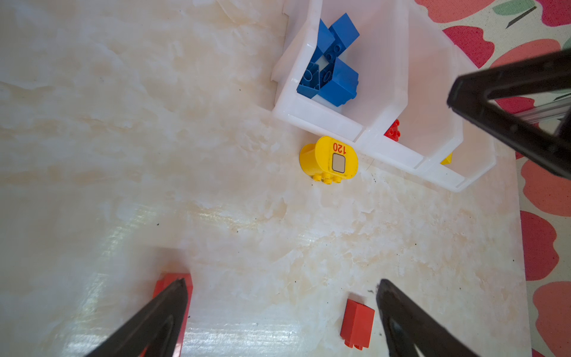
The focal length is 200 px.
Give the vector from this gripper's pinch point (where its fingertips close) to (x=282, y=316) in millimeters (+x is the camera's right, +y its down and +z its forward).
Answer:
(2, 86, 111)

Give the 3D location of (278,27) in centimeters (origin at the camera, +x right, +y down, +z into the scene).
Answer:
(-0.4, -17.1, 24.8)

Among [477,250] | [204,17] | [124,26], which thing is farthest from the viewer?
[477,250]

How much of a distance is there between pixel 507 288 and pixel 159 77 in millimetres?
763

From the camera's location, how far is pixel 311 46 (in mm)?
165

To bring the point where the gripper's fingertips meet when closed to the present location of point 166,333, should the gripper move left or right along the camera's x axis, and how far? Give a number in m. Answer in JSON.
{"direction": "left", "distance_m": 0.046}

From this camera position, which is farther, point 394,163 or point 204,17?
point 394,163

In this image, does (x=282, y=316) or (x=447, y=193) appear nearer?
(x=282, y=316)

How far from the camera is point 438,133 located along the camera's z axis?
10.93 inches

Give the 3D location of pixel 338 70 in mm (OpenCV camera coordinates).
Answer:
(67, -115, 237)

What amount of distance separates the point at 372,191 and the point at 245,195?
0.627 feet

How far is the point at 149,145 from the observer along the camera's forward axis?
6.66 inches

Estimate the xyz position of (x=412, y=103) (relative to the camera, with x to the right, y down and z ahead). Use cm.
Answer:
(21.1, -10.6, 32.1)

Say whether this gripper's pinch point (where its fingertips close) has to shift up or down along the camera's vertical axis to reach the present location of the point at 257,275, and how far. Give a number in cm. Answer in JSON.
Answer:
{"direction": "down", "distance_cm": 4.3}

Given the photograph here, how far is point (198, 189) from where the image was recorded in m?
0.18

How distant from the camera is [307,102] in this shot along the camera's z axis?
197 mm

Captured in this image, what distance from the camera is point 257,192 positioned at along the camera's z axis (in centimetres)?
20.9

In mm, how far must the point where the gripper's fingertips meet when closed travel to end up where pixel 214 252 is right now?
108

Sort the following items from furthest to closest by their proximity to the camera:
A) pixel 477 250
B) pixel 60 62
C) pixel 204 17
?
pixel 477 250 → pixel 204 17 → pixel 60 62

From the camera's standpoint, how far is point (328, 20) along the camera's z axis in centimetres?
27.9

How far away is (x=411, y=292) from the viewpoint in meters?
0.30

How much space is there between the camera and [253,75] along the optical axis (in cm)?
22.3

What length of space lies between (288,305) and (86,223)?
18.8 centimetres

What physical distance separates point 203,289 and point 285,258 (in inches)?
3.29

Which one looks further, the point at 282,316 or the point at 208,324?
the point at 282,316

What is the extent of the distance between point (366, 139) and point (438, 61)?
19.0 centimetres

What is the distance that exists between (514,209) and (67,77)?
90.0 centimetres
